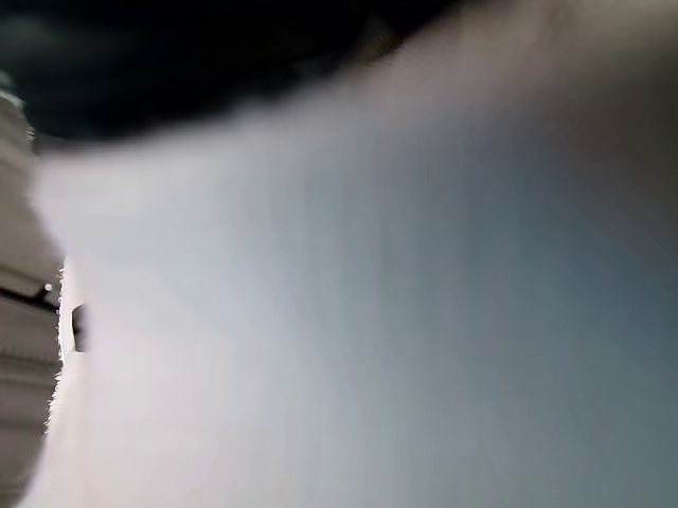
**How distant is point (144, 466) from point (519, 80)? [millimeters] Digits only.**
133

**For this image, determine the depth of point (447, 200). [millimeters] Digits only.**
80

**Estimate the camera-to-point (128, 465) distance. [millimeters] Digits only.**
86

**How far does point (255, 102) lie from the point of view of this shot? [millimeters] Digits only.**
89

